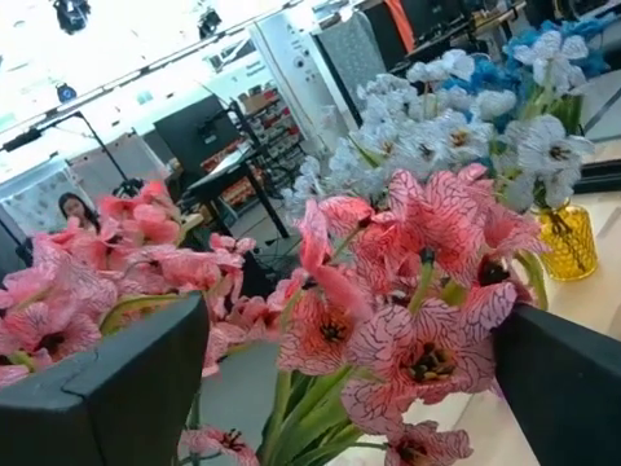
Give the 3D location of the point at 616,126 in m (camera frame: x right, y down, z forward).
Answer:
(2.012, -0.701, 2.740)

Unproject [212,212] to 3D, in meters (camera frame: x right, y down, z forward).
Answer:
(-0.822, -0.167, 3.524)

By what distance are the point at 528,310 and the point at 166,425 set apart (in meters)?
0.080

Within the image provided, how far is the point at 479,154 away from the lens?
8.83 inches

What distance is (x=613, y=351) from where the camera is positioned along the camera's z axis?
0.072m

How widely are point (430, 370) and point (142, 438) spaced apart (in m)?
0.065

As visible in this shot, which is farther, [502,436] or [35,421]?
[502,436]

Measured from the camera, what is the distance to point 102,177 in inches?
142.70

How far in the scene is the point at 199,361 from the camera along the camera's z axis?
0.098 m

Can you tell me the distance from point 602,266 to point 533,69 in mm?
374

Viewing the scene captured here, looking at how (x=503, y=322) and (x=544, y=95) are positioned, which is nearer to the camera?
(x=503, y=322)

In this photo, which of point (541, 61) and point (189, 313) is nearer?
point (189, 313)

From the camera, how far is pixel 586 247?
1.686 ft

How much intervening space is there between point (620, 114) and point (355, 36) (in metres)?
3.551

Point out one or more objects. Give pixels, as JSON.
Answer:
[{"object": "low pink spray", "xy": [410, 298]}]

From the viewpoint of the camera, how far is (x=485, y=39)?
13.639ft

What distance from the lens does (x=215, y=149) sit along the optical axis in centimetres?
334.1

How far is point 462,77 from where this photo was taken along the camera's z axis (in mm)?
333
